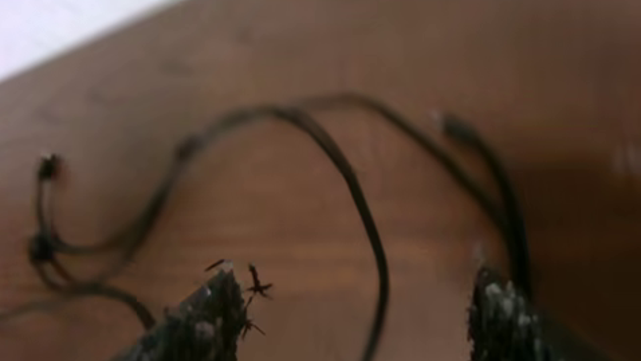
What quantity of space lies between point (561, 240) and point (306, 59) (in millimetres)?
230

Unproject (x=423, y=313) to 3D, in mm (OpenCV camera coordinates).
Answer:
(53, 68, 225)

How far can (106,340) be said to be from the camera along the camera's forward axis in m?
0.323

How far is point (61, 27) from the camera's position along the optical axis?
0.541 metres

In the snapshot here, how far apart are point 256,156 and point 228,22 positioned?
0.569 ft

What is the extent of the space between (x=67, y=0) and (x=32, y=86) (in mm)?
136

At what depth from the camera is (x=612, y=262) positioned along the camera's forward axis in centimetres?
19.3

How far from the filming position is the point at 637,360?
0.175 metres

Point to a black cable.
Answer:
(354, 184)

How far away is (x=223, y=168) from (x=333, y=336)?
0.159 meters

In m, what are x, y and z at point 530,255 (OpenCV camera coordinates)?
(0.104, 0.037, 0.211)

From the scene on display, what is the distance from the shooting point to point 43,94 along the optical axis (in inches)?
21.53

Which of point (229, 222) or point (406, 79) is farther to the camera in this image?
point (229, 222)

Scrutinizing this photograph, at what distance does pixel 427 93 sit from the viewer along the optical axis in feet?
0.917

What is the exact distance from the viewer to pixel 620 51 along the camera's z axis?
0.229 meters

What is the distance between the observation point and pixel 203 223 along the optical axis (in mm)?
326

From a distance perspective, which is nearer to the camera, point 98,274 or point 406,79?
point 406,79

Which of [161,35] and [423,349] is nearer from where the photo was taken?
[423,349]
